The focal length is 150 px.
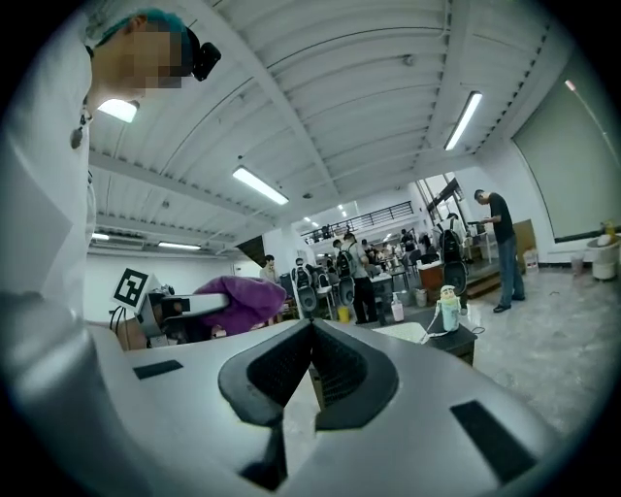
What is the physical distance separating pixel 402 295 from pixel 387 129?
307.5 cm

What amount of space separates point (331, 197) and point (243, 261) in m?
3.756

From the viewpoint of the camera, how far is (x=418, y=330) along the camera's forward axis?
1.992 feet

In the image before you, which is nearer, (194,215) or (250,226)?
(194,215)

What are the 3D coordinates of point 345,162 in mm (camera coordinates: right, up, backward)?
(577, 1474, -2322)

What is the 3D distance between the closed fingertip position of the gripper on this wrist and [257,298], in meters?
0.130

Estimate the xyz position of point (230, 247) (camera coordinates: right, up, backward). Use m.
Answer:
(-2.613, 0.011, -4.329)

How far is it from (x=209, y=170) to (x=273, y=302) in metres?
2.355

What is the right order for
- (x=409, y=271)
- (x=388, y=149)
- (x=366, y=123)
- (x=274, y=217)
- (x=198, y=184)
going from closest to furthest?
(x=366, y=123) < (x=198, y=184) < (x=388, y=149) < (x=409, y=271) < (x=274, y=217)

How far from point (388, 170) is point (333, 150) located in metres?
1.510

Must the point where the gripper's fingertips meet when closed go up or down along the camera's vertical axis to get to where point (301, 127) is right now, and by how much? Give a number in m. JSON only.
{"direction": "up", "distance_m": 1.340}

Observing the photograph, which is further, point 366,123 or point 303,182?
point 303,182

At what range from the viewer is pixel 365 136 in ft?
5.853

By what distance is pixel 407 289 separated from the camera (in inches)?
112.56

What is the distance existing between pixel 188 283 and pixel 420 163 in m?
6.876

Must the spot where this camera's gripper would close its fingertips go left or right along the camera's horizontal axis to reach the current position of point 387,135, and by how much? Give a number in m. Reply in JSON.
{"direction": "right", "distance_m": 1.150}

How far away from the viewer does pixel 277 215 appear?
150.51 inches

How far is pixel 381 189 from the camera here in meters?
3.070

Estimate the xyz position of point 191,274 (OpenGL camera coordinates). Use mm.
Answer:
(-3798, -843, -3824)

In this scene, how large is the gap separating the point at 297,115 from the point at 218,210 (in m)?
2.424

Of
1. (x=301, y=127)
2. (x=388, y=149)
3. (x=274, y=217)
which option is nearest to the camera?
(x=301, y=127)

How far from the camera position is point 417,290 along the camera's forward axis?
2.497 m

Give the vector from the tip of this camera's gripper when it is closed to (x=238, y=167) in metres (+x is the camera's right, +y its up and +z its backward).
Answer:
(-0.903, 1.031, -1.454)

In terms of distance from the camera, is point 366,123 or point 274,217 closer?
point 366,123

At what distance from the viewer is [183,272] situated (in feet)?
11.878

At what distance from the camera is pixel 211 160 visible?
155.1 centimetres

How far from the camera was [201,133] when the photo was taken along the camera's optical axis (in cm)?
113.4
